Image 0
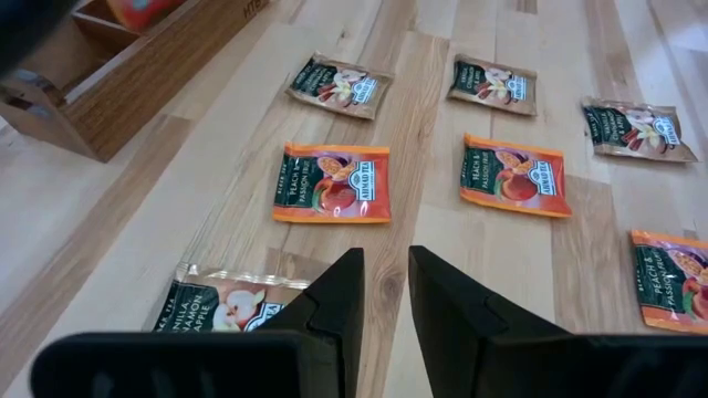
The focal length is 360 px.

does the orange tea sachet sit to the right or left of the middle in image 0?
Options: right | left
right
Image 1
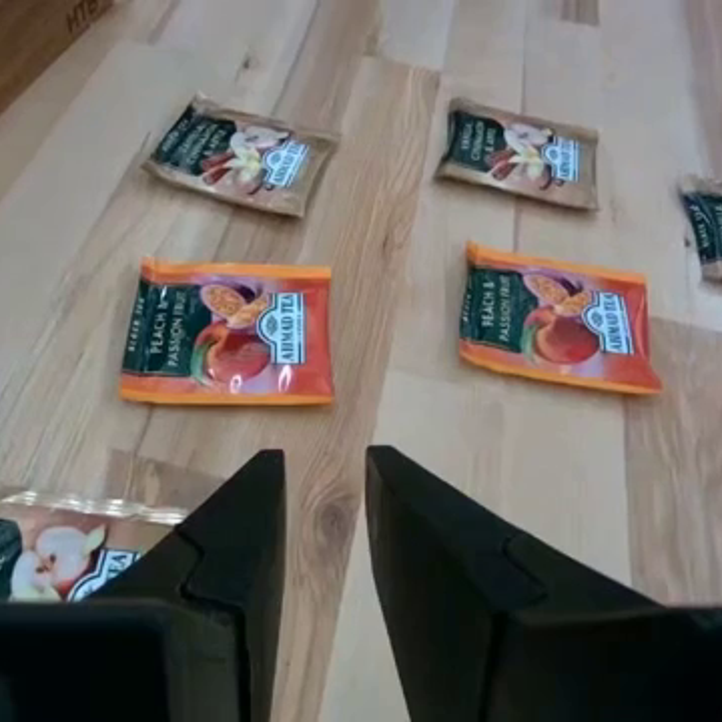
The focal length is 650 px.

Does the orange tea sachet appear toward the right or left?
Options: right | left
right
